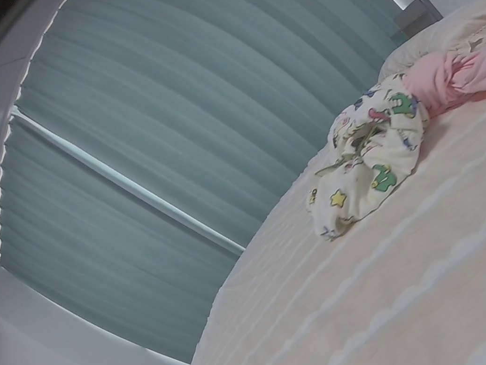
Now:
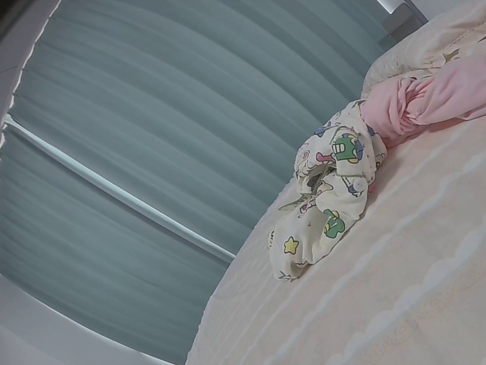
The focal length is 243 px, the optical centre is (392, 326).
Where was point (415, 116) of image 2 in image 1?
[462, 85]
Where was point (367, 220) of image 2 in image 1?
[420, 174]
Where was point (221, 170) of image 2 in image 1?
[232, 161]
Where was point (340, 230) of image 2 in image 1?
[392, 183]
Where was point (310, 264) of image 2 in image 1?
[356, 219]
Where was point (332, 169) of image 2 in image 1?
[380, 129]
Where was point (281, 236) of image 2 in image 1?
[327, 191]
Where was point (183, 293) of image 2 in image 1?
[190, 287]
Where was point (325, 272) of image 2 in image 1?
[378, 222]
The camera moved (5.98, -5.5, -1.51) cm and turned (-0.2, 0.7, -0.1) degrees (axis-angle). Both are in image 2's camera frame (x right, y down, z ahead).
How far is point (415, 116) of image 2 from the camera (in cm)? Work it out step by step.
In image 1: (462, 85)
Lens distortion: too large to triangulate
Depth ≈ 24.7 cm
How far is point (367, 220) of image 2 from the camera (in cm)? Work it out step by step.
In image 1: (420, 174)
Lens distortion: too large to triangulate
Depth ≈ 26.2 cm
